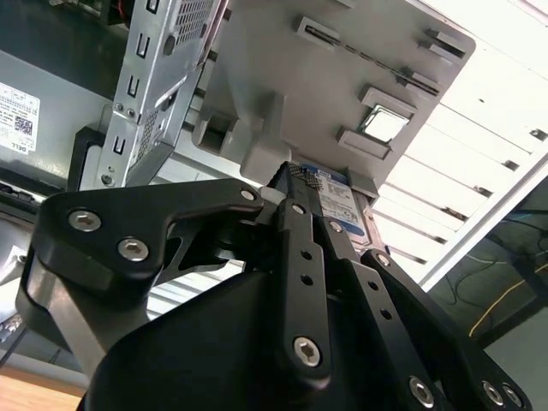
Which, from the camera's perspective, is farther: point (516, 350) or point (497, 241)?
point (516, 350)

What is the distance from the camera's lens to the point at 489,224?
0.421 m

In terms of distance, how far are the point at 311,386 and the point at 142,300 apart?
3.9 centimetres

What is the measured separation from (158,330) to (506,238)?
165.8cm

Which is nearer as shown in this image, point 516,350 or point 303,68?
point 303,68

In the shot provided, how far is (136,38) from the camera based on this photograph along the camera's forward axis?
0.166 metres

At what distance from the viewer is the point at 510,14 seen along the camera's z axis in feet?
0.988

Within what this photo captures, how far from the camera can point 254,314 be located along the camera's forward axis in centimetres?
7.6

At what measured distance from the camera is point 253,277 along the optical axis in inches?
3.41

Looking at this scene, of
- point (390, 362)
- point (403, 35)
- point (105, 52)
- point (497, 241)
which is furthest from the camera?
point (497, 241)

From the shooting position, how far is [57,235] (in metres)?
0.066

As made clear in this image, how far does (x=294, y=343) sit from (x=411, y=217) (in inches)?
15.58

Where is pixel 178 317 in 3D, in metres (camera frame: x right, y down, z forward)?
(-0.018, 0.022, 0.067)

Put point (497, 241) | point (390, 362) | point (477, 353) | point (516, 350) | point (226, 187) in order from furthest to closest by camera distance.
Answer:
point (516, 350), point (497, 241), point (226, 187), point (477, 353), point (390, 362)

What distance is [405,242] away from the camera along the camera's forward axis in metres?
0.443

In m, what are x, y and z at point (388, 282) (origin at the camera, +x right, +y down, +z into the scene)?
(0.038, 0.026, 0.110)

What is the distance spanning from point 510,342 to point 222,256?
2.071 meters

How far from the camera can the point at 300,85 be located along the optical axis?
1.098ft

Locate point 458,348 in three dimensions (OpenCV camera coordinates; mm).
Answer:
(48, 37, 87)

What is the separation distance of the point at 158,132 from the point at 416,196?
30.0 cm

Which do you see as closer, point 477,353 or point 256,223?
point 477,353

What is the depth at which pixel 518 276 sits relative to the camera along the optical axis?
1531 millimetres

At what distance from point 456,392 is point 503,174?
0.384 meters
